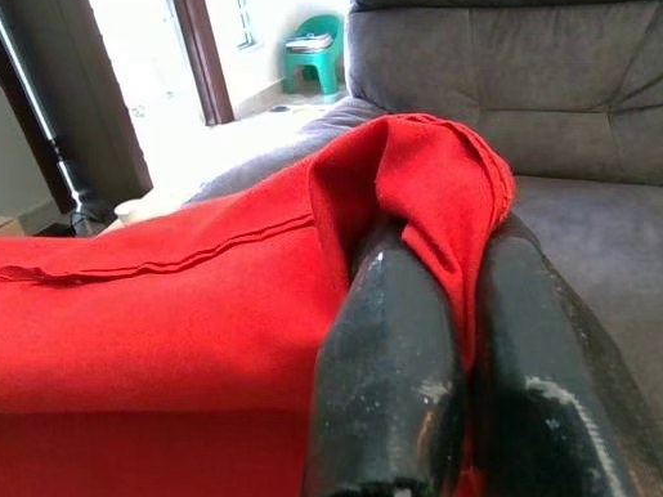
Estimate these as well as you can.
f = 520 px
Can you estimate how far the point at [384, 272] is from the point at [205, 319]?
a. 0.7 cm b. 4.5 cm c. 2.5 cm d. 1.3 cm
Answer: b
Compare the point at [496, 319] with the point at [240, 238]: which one is closer to the camera?
a. the point at [496, 319] b. the point at [240, 238]
Answer: a
Let me know whether the point at [384, 272] is farther from the camera than 9 cm.
a. No b. Yes
Answer: a
